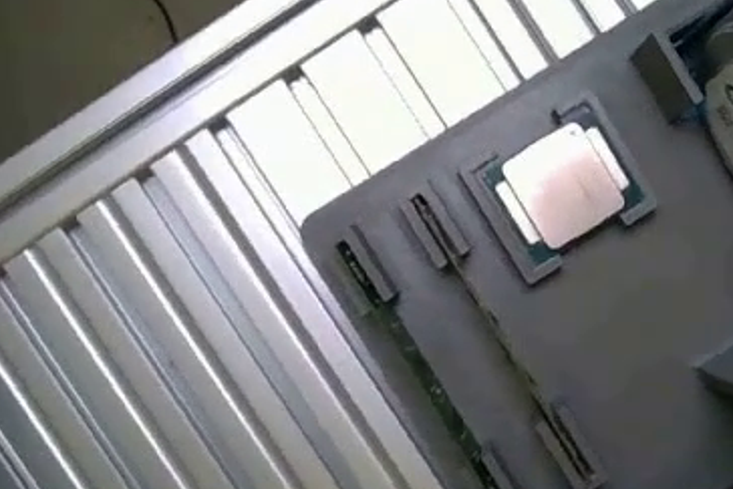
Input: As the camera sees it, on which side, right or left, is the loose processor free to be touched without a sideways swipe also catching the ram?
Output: Right.
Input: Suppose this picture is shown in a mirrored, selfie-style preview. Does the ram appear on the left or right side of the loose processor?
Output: Right.
